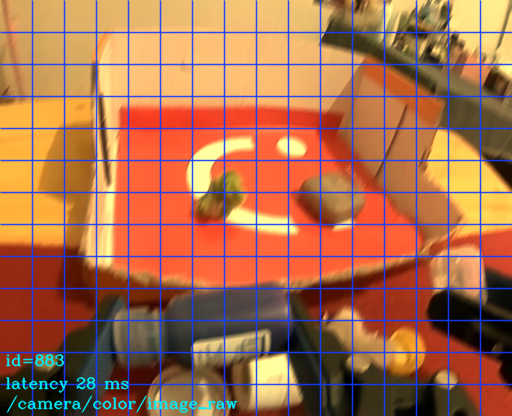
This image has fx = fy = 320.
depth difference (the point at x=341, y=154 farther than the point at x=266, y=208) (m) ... 0.089
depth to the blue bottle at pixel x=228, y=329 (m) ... 0.091
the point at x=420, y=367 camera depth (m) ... 0.178
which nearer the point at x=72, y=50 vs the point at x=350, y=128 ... point at x=350, y=128
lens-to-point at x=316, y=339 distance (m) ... 0.090
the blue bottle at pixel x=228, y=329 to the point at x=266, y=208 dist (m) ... 0.169
